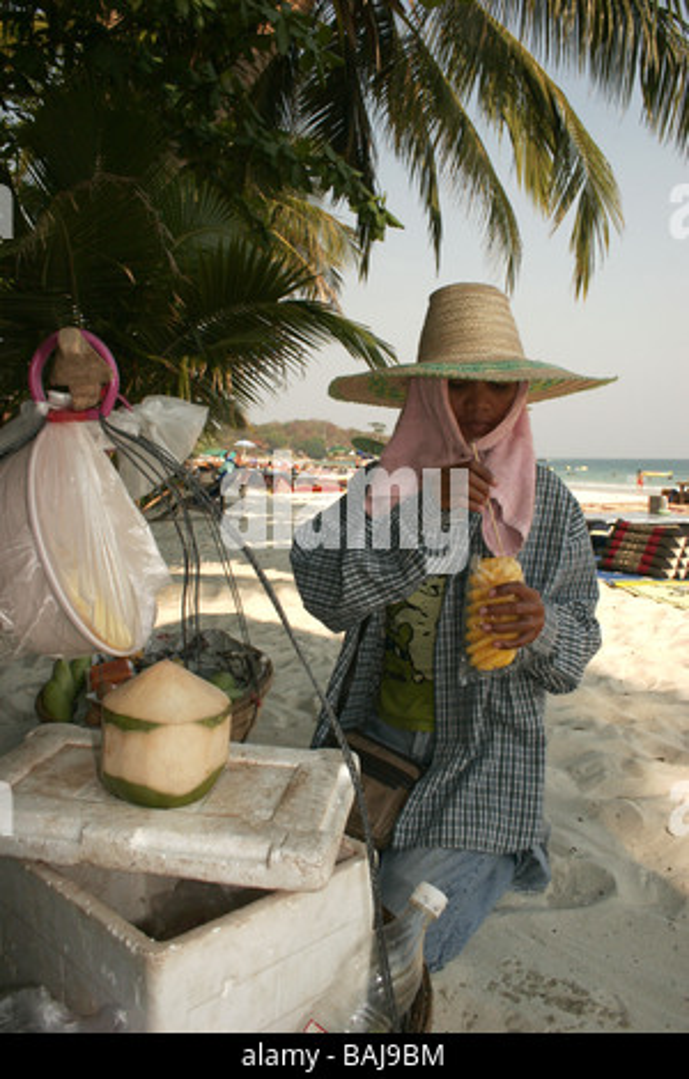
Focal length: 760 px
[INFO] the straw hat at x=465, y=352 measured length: 46.2 centimetres.
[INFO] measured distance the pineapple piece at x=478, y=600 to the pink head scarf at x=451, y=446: 26.2 centimetres.
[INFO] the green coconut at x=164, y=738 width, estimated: 14.4 centimetres.
